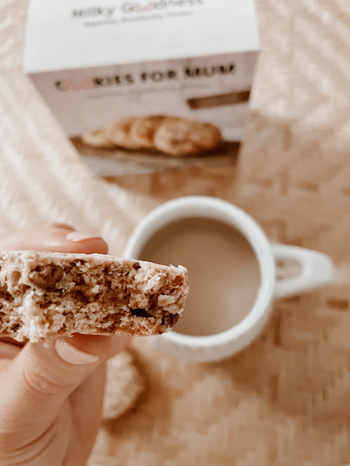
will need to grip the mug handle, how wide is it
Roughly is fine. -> ~0.03 m.
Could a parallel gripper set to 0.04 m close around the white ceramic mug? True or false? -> False.
